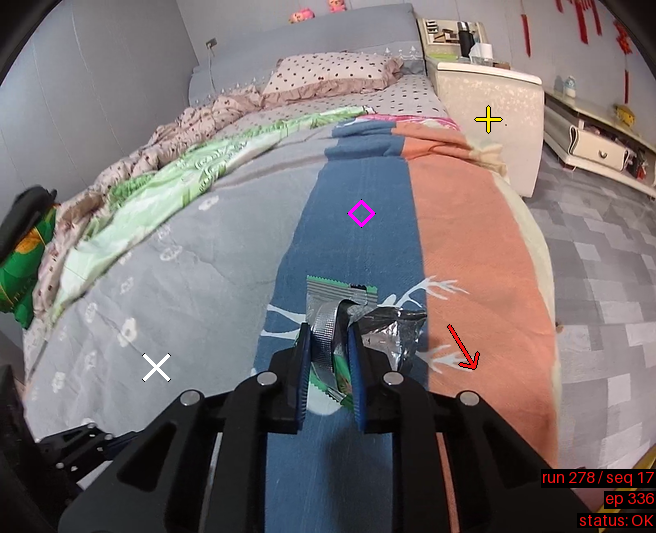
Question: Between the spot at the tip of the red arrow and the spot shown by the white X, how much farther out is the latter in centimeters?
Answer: 7.4 cm

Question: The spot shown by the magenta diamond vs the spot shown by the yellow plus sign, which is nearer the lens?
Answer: The spot shown by the magenta diamond

